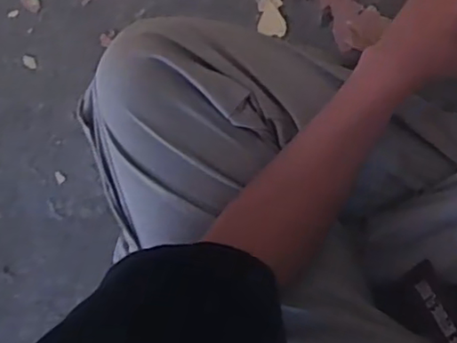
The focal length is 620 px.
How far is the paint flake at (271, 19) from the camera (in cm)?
74.4
